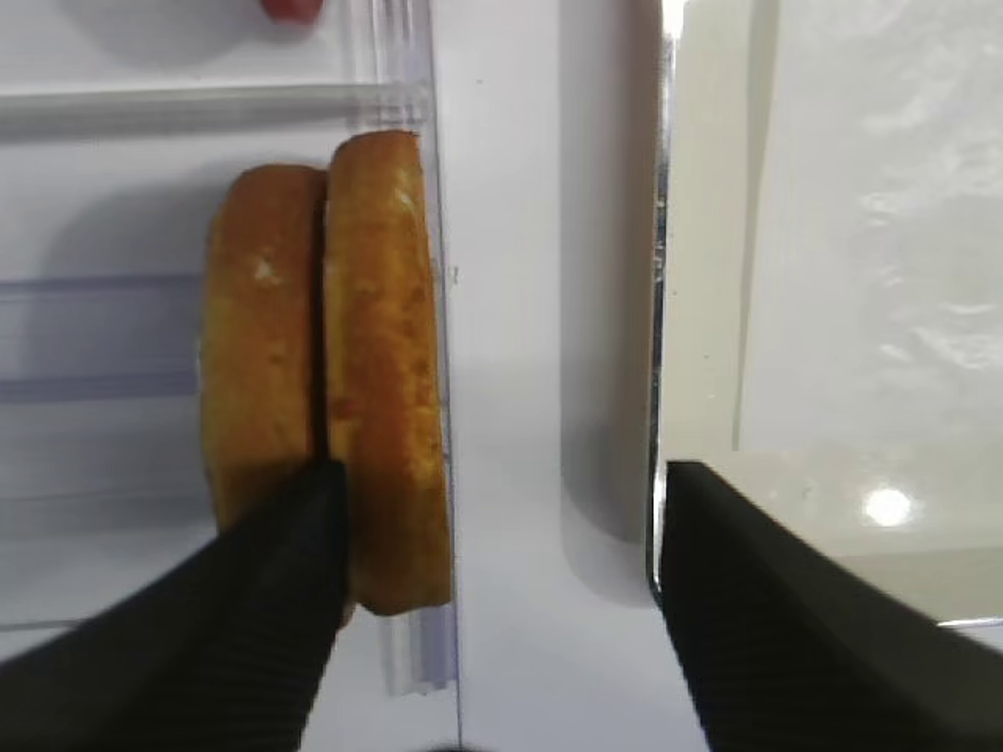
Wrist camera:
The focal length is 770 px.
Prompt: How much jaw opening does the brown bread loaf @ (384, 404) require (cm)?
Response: 1.7

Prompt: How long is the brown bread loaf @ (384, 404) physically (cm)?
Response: 8.6

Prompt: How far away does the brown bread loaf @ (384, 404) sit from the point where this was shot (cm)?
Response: 11.8

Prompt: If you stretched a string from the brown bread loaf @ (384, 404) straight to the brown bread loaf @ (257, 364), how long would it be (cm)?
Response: 2.1

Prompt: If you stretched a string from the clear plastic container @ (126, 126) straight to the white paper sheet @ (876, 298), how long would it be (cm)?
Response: 21.2

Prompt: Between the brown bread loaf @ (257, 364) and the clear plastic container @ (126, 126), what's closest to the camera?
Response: brown bread loaf

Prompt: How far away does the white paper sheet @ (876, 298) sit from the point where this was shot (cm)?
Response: 22.5

